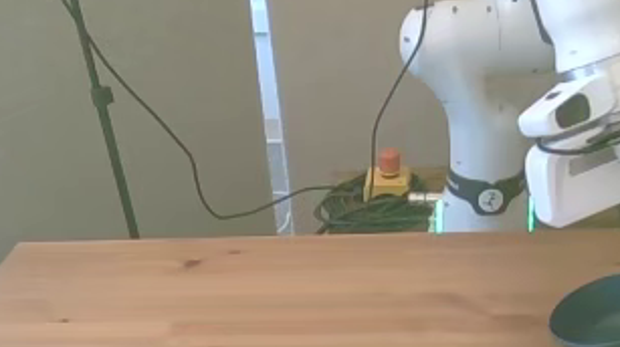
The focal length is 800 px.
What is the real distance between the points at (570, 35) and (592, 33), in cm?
1.9
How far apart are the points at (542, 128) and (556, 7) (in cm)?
9.9
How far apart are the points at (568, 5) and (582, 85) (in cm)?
6.6
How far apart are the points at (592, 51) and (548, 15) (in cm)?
5.0
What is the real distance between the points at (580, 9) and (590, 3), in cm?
0.9
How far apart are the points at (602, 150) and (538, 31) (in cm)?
13.3
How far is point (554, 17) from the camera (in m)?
0.666
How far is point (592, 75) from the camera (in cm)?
66.5
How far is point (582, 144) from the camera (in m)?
0.683
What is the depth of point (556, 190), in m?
0.692
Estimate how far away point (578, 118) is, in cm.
66.9
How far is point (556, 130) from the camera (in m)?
0.668
